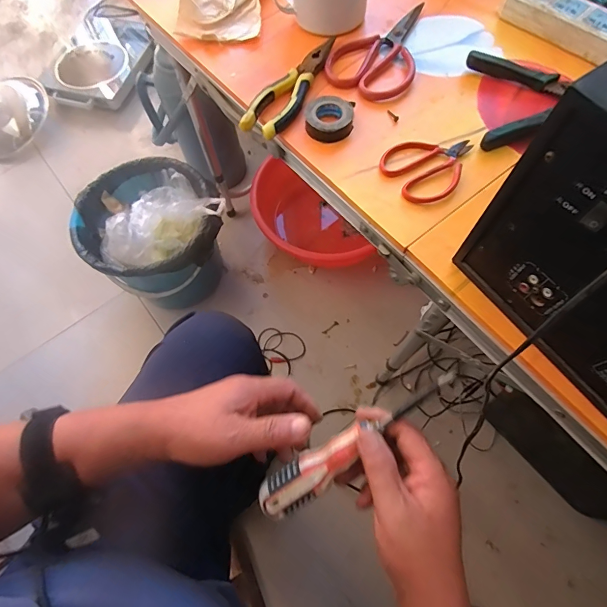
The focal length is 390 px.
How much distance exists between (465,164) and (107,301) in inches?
35.06

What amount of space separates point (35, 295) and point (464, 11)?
3.537ft

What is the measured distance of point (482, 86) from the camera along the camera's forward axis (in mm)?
468

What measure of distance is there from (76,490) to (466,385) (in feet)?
2.482

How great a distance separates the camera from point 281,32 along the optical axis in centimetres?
52.1

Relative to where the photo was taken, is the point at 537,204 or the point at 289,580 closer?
the point at 537,204

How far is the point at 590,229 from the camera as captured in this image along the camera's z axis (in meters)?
0.239

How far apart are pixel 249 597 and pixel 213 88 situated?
2.728 feet

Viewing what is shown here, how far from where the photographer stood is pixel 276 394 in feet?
1.126

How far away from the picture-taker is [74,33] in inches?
51.25

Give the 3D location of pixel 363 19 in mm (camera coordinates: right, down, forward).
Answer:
(81, -383, 527)

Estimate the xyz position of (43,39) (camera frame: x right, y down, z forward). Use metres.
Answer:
(-0.901, -0.919, 1.357)

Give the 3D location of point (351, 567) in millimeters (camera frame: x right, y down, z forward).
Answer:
(84, 462, 682)

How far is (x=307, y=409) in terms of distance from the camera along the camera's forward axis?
360 millimetres

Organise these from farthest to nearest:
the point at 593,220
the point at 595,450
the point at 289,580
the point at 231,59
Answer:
the point at 289,580 > the point at 231,59 > the point at 595,450 > the point at 593,220

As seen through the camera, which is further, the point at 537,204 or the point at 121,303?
the point at 121,303

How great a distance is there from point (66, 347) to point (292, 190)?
688 mm

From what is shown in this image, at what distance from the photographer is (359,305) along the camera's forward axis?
94.4 cm

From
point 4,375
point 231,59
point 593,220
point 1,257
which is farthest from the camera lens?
point 1,257

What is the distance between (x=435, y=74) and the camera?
48.1 cm

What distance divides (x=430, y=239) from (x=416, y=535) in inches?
10.13

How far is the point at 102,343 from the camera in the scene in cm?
99.8
